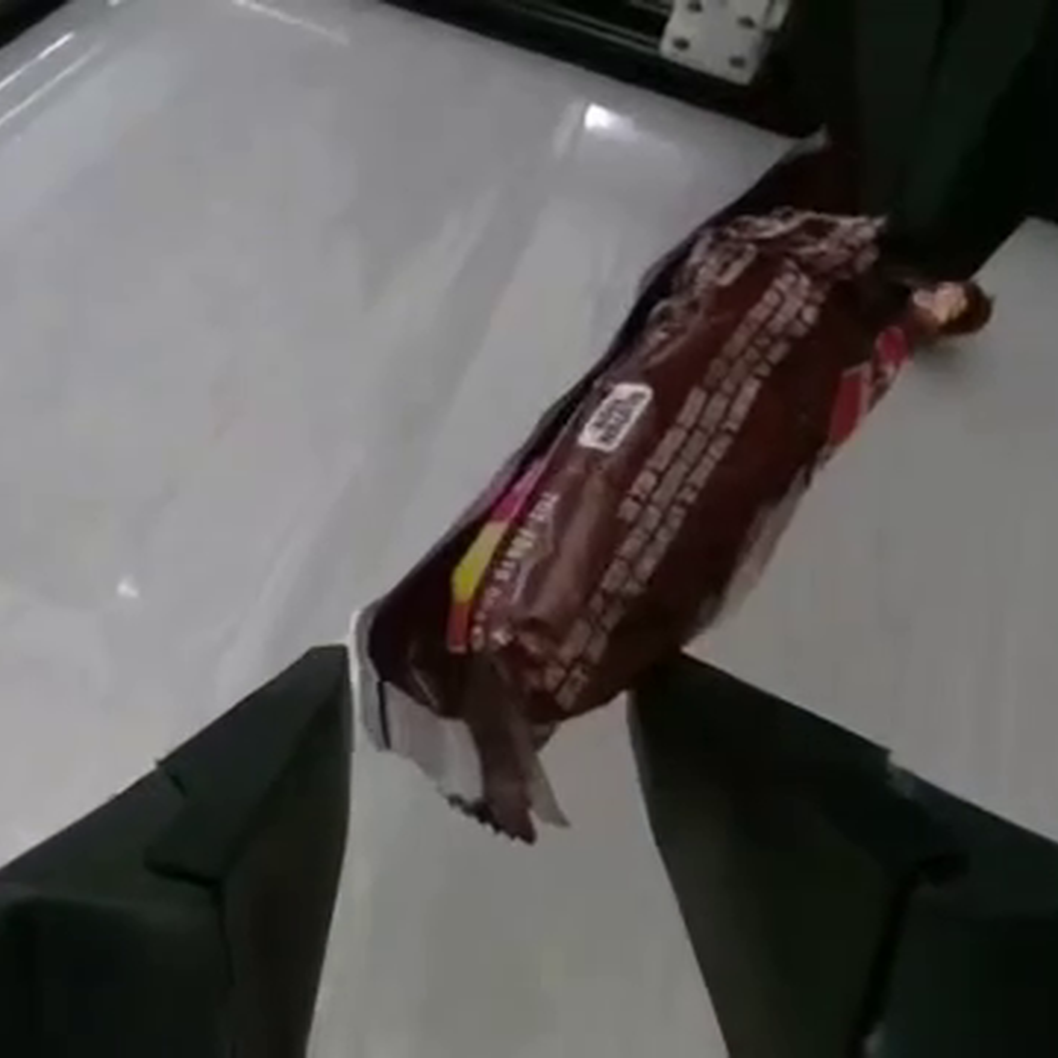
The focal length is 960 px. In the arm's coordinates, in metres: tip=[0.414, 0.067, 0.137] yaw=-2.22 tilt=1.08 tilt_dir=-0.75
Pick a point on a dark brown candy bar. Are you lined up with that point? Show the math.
Dark brown candy bar: at (662, 501)
Going straight down, the gripper lands at: (492, 705)
Gap right in the image ≈ 0.009 m
Gap up in the image ≈ 0.004 m
Image right, in the arm's axes = (cos(yaw), sin(yaw)) = (cos(-2.22), sin(-2.22)) = (-0.605, -0.797)
Image up, in the arm's axes = (-sin(yaw), cos(yaw)) = (0.797, -0.605)
Move = gap right * image right + gap up * image up = 0.009 * (-0.605, -0.797) + 0.004 * (0.797, -0.605) = (-0.002, -0.010) m
New position = tip + move = (0.414, 0.067) + (-0.002, -0.010) = (0.412, 0.057) m
Length of the move = sqrt((-0.002)^2 + (-0.010)^2) = 0.010 m
Lined up (within 0.02 m)? 0.010 < 0.02, so yes
